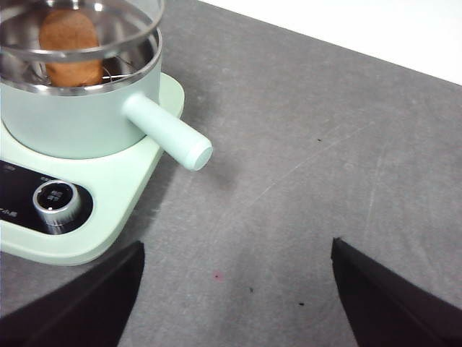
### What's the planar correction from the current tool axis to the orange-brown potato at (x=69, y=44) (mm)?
147 mm to the left; 73 mm up.

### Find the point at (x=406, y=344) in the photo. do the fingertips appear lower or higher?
Higher.

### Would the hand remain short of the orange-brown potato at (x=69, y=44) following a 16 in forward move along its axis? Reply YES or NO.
NO.

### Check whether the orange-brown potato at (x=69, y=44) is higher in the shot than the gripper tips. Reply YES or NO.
YES.

